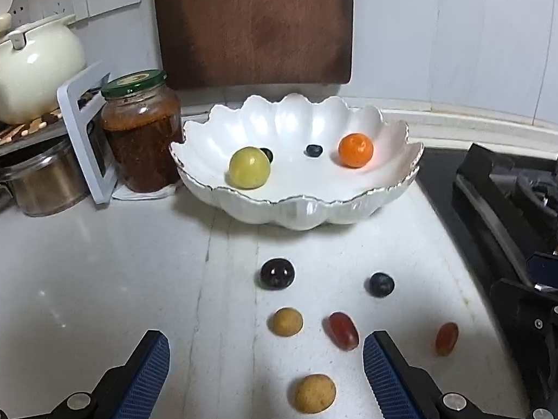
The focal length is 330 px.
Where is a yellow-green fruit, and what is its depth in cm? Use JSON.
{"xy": [250, 165], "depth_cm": 35.9}
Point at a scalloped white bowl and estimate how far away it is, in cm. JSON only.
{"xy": [322, 182], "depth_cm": 38.7}
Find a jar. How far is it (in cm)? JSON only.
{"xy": [141, 121], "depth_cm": 33.6}
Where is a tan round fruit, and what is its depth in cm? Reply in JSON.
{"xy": [316, 392], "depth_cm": 19.2}
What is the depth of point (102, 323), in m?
0.26
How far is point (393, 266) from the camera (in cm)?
29.4
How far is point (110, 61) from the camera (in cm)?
41.1
